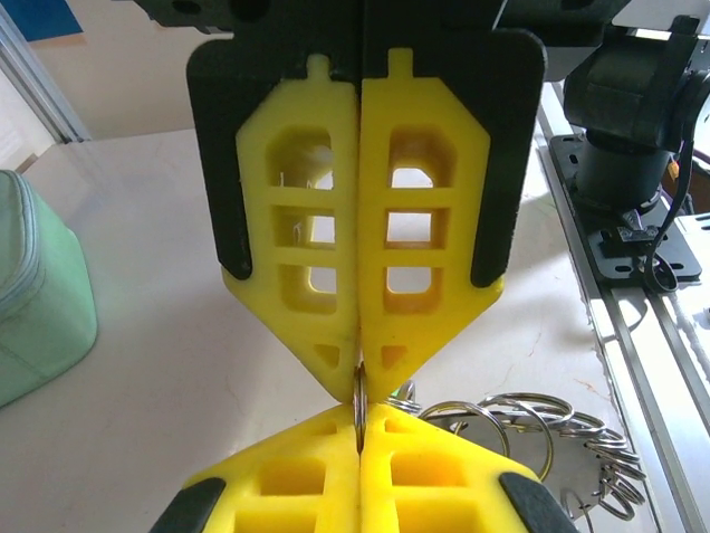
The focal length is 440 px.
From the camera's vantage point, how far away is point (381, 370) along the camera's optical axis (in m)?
0.086

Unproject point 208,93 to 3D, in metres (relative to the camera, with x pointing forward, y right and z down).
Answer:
(0.068, -0.023, -0.027)

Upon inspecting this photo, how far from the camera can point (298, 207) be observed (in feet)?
0.246

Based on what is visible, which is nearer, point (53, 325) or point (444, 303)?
point (444, 303)

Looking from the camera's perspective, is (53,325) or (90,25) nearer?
(53,325)

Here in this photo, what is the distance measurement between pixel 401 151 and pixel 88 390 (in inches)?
14.47

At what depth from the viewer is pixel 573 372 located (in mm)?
286

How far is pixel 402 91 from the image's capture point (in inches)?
2.55

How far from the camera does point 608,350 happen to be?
292 millimetres

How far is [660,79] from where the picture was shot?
0.880 ft

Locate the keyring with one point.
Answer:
[523, 417]

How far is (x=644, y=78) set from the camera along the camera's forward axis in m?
0.273

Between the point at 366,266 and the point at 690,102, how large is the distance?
0.994 feet

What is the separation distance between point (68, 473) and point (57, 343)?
102mm

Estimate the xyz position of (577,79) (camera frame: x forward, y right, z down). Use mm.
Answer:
(303, 155, -130)

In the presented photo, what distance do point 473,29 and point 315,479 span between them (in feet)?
0.243

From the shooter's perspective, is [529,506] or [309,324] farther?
[309,324]

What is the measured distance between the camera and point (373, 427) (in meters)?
0.080
